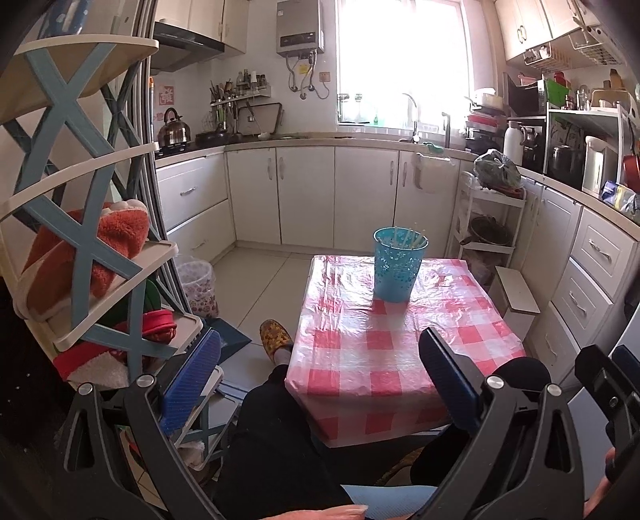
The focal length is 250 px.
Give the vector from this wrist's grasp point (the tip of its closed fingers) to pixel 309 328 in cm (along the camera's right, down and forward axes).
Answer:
(-1.7, 11.1, 37.9)

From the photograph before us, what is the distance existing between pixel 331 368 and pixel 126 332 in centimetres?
34.6

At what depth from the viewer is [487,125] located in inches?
44.37

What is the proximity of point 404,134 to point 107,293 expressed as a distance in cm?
195.5

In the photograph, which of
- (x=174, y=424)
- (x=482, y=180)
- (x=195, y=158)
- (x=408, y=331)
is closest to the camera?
(x=174, y=424)

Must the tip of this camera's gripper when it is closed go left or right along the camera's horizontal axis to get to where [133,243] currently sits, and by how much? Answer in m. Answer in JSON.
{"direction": "left", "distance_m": 0.255}

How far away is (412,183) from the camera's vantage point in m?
1.285

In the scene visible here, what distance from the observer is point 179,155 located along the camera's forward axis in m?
1.054

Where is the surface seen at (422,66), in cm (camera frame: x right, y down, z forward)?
(81.2, -150.5, 133.9)

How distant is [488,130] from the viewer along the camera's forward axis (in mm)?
1144

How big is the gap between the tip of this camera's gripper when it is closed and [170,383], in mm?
82

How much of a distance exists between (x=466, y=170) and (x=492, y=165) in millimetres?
257

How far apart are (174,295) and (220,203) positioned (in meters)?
1.079

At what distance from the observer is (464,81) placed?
4.256 feet

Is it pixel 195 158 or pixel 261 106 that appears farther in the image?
pixel 261 106

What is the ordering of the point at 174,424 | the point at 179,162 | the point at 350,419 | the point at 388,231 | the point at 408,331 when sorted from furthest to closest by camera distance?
the point at 179,162, the point at 388,231, the point at 408,331, the point at 350,419, the point at 174,424

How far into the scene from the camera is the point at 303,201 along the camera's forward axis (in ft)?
4.936

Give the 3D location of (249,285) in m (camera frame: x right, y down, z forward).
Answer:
(-0.402, 0.148, 1.394)

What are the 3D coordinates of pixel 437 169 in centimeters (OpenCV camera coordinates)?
(60.9, -46.5, 109.5)

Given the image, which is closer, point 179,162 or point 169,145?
point 179,162

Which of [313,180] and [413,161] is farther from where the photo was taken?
[313,180]

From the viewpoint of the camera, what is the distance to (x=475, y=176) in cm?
107.5

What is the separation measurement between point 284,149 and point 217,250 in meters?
0.789

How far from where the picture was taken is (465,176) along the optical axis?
3.574 feet

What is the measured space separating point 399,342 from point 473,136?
1.721 m

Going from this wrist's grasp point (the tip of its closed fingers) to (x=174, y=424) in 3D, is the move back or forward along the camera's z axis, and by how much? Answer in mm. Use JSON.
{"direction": "back", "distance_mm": 67}

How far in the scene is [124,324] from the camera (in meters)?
0.264
